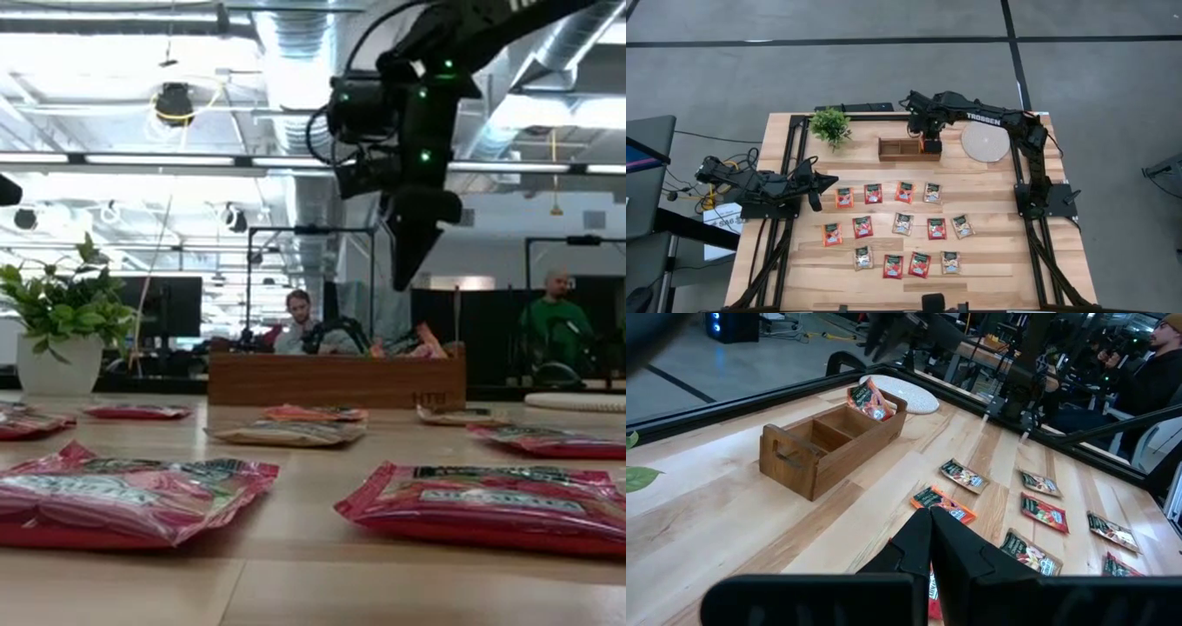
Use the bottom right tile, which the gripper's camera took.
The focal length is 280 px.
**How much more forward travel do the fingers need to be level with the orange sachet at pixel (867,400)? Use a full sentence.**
Along the gripper's pointing direction, the orange sachet at pixel (867,400) lies ahead of the fingertips by 14.4 in.

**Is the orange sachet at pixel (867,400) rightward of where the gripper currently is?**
no

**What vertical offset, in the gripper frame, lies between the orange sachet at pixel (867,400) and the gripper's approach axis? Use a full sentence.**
The vertical component of the orange sachet at pixel (867,400)'s offset from the gripper axis, in the wrist image, is 0.4 in up.

